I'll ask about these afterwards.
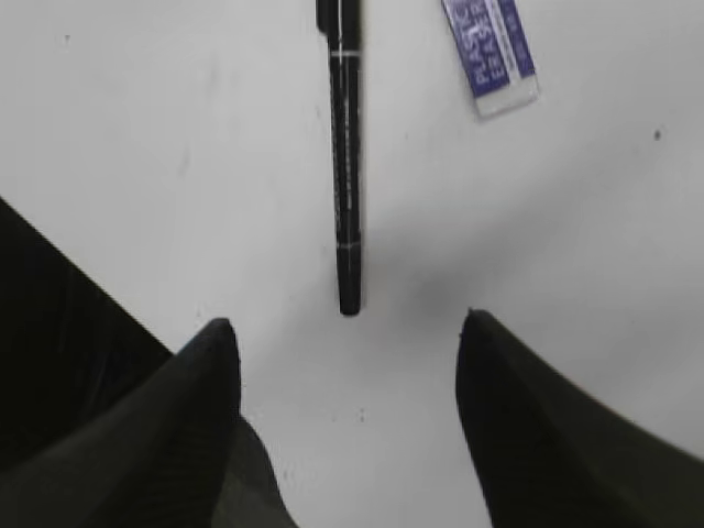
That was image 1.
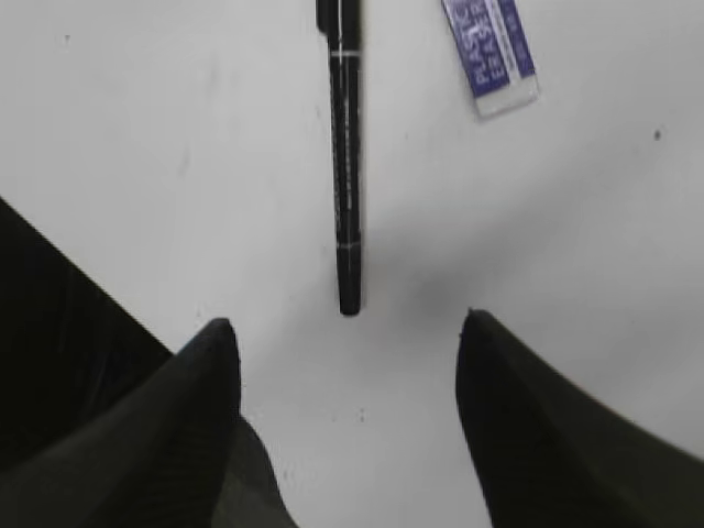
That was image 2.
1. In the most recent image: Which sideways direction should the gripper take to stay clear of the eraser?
left
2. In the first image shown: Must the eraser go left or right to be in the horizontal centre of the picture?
left
